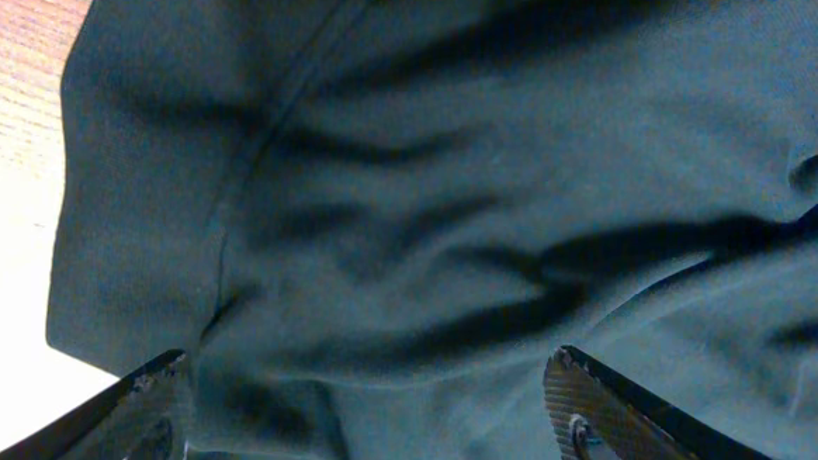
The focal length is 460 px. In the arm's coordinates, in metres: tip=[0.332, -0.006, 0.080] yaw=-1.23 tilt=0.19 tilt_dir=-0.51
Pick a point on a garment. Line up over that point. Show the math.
Garment: pixel (419, 179)
Spot straight below the gripper: (337, 219)
Offset right in the picture: about 0.032 m
Offset up in the picture: about 0.016 m
Picture right, in the arm's axes = (cos(yaw), sin(yaw)) = (cos(-1.23), sin(-1.23)) = (0.334, -0.942)
Picture up, in the arm's axes = (-sin(yaw), cos(yaw)) = (0.942, 0.334)
Move = offset right * picture right + offset up * picture up = 0.032 * (0.334, -0.942) + 0.016 * (0.942, 0.334) = (0.026, -0.025) m
Target = tip + move = (0.332, -0.006) + (0.026, -0.025) = (0.358, -0.031) m
Length of the move = sqrt(0.026^2 + (-0.025)^2) = 0.036 m
Already lined up (within 0.02 m)? 0.036 >= 0.02, so no
